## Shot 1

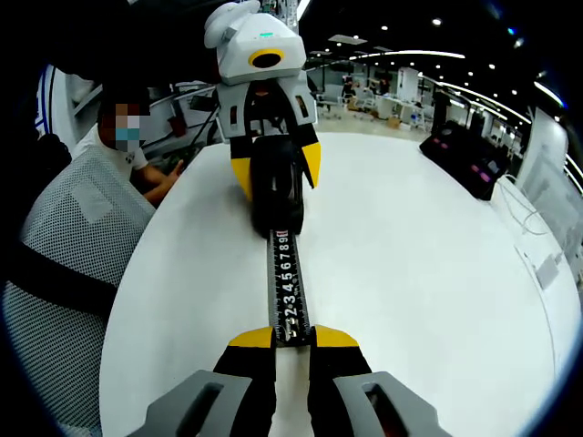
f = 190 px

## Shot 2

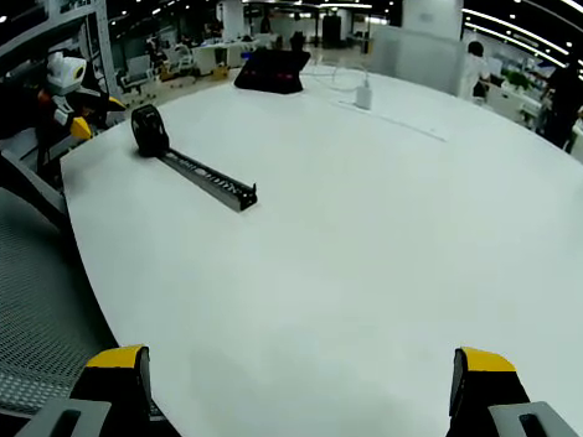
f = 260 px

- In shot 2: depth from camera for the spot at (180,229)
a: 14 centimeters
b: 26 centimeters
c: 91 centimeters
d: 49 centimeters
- b: 26 centimeters
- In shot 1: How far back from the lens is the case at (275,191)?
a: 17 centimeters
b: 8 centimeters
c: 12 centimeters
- a: 17 centimeters
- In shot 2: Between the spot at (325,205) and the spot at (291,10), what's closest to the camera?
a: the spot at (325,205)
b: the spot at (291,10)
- a: the spot at (325,205)
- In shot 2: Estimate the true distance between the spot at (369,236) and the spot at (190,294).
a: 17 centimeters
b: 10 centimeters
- a: 17 centimeters
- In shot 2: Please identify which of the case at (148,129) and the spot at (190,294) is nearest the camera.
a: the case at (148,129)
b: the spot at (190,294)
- b: the spot at (190,294)
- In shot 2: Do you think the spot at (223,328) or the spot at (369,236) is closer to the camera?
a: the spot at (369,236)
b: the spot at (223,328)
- b: the spot at (223,328)
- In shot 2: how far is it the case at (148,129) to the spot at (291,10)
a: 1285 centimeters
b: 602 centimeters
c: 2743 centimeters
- b: 602 centimeters
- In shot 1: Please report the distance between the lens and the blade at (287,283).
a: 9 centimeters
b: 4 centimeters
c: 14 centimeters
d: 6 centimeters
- c: 14 centimeters
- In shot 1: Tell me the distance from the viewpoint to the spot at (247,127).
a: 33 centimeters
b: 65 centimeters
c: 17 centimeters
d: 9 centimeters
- c: 17 centimeters
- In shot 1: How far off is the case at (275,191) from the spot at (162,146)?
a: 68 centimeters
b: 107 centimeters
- b: 107 centimeters
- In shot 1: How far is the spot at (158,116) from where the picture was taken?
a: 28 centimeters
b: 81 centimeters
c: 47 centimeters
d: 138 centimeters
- b: 81 centimeters
